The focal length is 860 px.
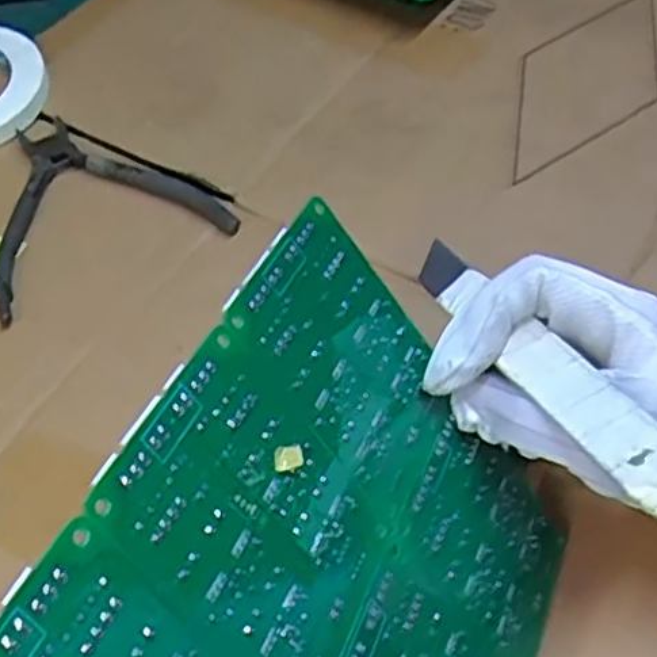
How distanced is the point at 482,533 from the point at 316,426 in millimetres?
89

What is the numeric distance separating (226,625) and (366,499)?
68 mm

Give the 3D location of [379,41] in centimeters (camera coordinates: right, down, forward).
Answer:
(3.4, -19.1, 58.1)

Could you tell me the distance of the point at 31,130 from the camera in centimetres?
51.8

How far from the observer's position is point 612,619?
13.31 inches

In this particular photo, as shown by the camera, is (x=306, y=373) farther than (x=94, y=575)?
Yes

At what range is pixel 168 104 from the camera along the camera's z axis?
52.3 centimetres

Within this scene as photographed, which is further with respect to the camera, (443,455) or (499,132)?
(499,132)

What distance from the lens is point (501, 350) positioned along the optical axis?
29.8 cm

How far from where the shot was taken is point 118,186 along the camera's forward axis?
487mm

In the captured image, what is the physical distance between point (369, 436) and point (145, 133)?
312 mm

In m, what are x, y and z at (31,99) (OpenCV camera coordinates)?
(-0.179, -0.138, 0.519)

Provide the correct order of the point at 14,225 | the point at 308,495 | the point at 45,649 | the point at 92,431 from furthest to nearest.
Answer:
the point at 14,225 → the point at 92,431 → the point at 308,495 → the point at 45,649

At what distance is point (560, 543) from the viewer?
348 mm

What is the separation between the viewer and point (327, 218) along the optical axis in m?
0.29

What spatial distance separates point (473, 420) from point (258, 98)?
0.30 m

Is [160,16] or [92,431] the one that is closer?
[92,431]

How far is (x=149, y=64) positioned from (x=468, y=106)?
199mm

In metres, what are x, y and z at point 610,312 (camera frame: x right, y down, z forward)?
(0.093, -0.005, 0.288)

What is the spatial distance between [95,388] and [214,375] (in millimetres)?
194

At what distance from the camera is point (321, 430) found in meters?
0.26

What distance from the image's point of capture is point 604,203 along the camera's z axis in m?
0.47

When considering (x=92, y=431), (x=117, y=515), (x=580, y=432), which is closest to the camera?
(x=117, y=515)
